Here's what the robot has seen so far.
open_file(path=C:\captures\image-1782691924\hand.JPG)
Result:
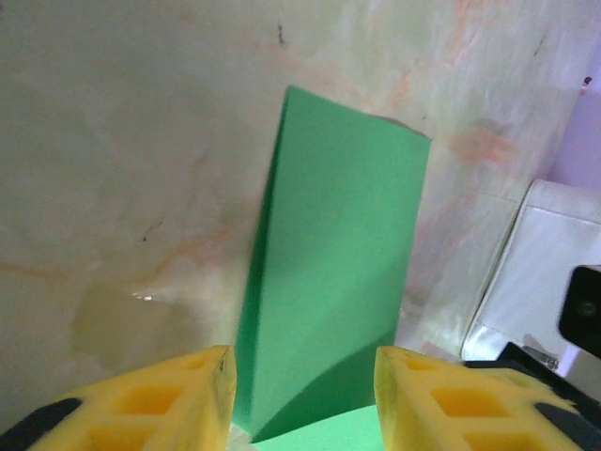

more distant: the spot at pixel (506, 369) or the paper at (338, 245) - the spot at pixel (506, 369)
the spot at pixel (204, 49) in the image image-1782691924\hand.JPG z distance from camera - 7.1 cm
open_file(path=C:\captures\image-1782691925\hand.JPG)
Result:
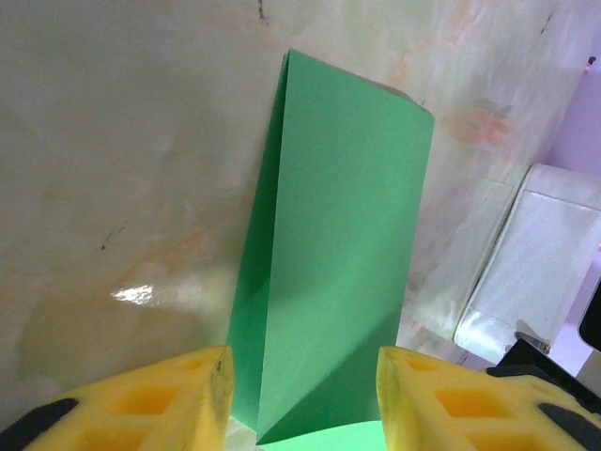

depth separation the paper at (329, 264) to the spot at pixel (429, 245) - 11.9 cm
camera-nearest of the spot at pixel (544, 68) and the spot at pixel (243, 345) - the spot at pixel (243, 345)
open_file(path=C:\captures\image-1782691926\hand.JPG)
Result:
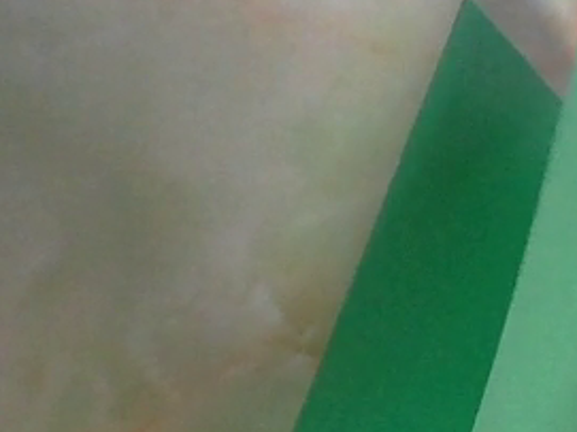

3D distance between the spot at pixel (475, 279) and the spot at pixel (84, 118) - 6.1 cm
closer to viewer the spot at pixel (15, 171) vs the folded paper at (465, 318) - the spot at pixel (15, 171)
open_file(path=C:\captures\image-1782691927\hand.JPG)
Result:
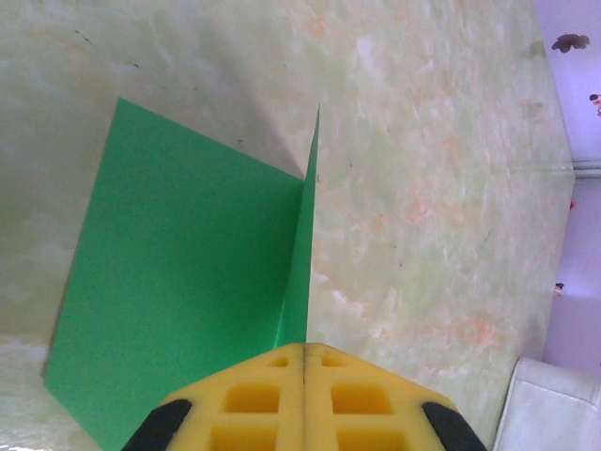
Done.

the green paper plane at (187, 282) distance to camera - 15.0 cm
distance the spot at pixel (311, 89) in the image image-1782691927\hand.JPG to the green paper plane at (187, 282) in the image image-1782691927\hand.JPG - 11.6 cm
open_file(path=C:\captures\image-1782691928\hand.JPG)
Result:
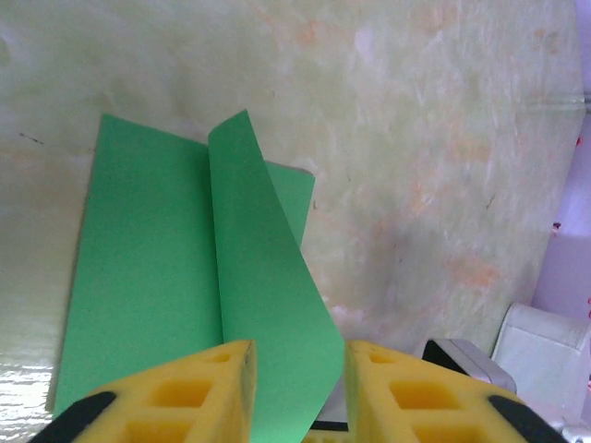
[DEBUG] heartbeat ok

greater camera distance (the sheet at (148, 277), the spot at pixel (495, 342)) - the spot at pixel (495, 342)
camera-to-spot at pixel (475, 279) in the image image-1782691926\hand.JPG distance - 11.3 cm
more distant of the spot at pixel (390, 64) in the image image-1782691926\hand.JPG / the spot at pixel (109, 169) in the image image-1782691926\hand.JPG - the spot at pixel (390, 64) in the image image-1782691926\hand.JPG
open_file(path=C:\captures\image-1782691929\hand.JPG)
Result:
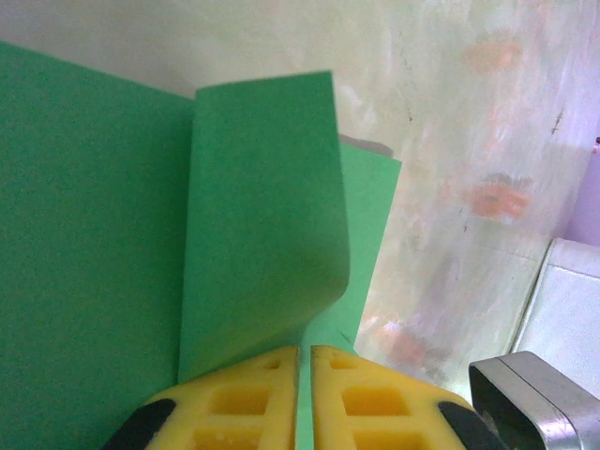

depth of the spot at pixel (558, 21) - 21.0 cm
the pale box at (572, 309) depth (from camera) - 42.0 cm
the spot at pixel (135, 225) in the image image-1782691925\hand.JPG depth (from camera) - 6.8 cm
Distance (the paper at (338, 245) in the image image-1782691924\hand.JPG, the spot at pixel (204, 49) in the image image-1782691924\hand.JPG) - 7.8 cm
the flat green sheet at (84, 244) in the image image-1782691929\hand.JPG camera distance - 5.1 cm
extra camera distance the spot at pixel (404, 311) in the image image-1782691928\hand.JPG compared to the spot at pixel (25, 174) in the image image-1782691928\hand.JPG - 18.2 cm
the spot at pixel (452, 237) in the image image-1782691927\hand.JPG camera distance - 32.9 cm
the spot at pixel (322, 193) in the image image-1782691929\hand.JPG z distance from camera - 6.6 cm
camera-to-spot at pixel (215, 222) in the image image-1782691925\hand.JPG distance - 8.3 cm
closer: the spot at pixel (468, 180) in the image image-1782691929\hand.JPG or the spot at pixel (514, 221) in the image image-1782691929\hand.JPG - the spot at pixel (468, 180) in the image image-1782691929\hand.JPG
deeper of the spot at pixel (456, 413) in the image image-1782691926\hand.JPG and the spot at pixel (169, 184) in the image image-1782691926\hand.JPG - the spot at pixel (456, 413) in the image image-1782691926\hand.JPG
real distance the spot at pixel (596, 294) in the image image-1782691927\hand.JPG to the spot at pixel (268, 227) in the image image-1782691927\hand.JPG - 72.0 cm
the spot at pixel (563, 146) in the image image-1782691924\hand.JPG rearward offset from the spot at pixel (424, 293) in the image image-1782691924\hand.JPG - 34.6 cm
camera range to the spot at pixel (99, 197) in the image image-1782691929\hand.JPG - 5.1 cm
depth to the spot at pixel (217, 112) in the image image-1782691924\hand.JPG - 7.8 cm
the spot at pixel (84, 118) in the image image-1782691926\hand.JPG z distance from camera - 7.2 cm
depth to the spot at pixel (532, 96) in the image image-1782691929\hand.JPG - 21.1 cm
